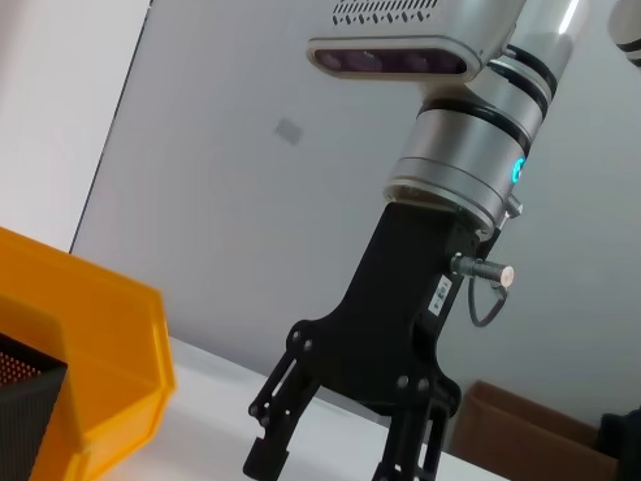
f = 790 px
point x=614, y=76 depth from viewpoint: 268.1 cm
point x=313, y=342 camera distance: 39.2 cm
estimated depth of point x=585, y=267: 274.4 cm
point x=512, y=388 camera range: 280.1 cm
